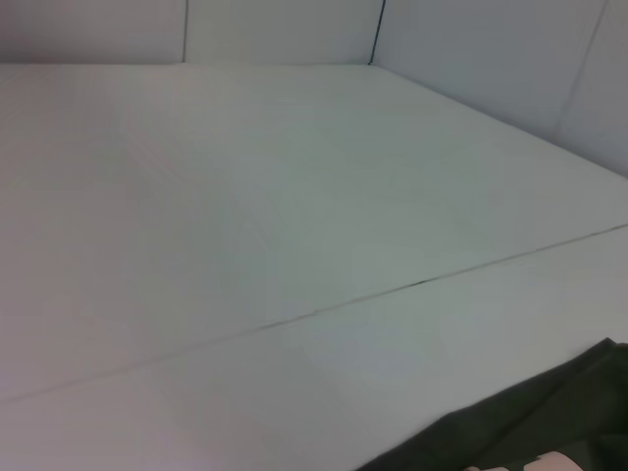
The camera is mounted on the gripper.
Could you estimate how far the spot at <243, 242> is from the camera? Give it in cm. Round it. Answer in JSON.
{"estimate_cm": 46}

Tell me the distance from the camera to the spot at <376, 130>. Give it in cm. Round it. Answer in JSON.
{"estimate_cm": 76}

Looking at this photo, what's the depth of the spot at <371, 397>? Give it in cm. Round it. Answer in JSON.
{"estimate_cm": 33}

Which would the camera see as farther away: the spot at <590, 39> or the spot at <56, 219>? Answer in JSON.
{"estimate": "spot at <590, 39>"}

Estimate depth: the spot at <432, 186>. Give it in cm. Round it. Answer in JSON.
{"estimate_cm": 62}

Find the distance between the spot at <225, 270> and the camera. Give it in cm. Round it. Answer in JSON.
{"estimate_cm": 42}

